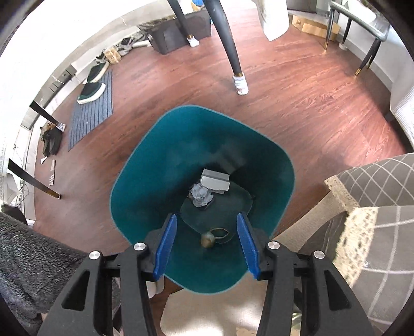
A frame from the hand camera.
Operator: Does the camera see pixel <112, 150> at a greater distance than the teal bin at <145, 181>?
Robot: yes
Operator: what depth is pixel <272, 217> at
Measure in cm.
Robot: 19.8 centimeters
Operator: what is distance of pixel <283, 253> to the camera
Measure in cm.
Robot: 6.7 centimeters
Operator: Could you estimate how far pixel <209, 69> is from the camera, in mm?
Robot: 640 millimeters
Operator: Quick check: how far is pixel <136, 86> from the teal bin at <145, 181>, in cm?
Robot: 68.6 centimeters
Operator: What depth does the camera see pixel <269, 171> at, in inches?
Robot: 10.2 inches
